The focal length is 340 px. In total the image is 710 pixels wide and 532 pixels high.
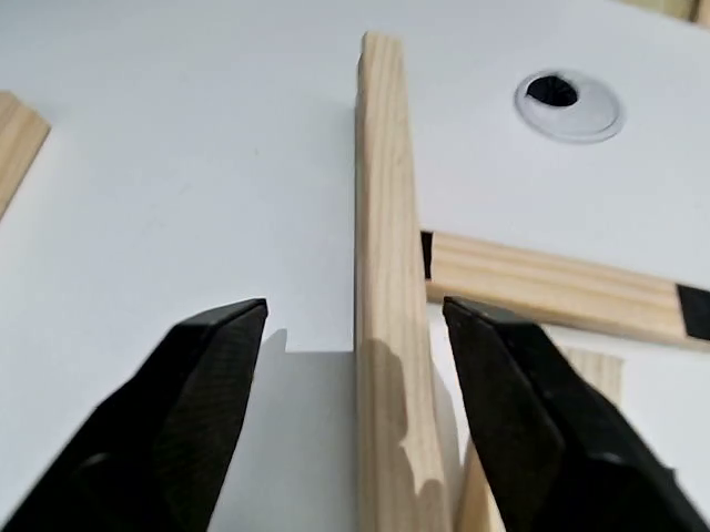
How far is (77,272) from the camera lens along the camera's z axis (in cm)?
14.8

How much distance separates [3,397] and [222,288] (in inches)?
3.59

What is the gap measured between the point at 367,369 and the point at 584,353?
0.071 metres

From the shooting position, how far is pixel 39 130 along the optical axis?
171mm

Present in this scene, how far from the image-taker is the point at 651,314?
0.125m

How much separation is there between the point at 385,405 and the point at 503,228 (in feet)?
0.333

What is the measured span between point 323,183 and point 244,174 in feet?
0.132

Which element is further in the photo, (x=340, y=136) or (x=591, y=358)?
(x=340, y=136)

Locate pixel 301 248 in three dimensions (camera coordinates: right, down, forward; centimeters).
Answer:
(-2.4, -1.6, 15.0)

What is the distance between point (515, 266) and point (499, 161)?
0.066 meters

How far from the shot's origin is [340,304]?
0.138m

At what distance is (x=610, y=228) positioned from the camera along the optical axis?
0.495 feet

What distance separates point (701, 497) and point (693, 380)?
0.132 ft

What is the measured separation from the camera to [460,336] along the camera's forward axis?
3.59 inches

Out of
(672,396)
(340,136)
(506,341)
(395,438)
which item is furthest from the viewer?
(340,136)

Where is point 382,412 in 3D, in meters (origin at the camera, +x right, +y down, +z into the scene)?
(0.008, 0.035, 0.093)

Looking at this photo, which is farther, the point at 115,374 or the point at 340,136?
the point at 340,136

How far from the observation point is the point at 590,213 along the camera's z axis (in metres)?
0.154

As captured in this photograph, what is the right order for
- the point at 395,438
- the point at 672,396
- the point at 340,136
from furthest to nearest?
the point at 340,136 > the point at 672,396 > the point at 395,438

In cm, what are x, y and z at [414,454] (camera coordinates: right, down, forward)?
(1.6, 4.5, 8.9)

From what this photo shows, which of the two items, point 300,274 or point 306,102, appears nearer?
point 300,274

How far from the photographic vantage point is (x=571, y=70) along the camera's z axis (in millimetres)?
192

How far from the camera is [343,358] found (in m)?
0.129
